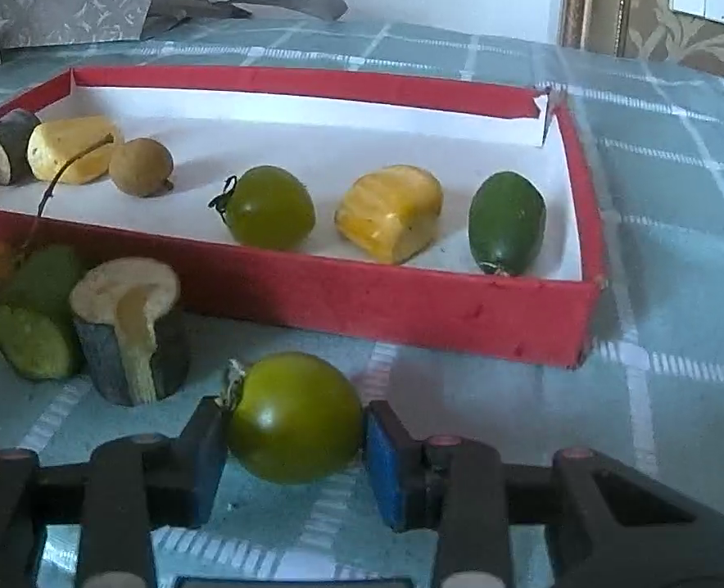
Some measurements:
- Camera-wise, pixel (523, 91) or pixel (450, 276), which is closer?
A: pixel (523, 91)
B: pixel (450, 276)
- B: pixel (450, 276)
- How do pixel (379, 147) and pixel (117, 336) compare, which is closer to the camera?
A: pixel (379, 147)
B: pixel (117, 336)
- B: pixel (117, 336)
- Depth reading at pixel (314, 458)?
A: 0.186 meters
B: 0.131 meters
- B: 0.131 meters
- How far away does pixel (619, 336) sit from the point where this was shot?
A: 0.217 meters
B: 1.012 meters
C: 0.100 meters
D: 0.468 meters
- A: 0.217 meters
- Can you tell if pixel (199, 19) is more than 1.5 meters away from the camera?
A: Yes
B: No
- B: No
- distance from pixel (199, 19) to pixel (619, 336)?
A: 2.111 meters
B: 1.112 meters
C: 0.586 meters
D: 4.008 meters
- C: 0.586 meters
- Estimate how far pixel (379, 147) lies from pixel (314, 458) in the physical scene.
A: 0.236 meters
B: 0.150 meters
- A: 0.236 meters
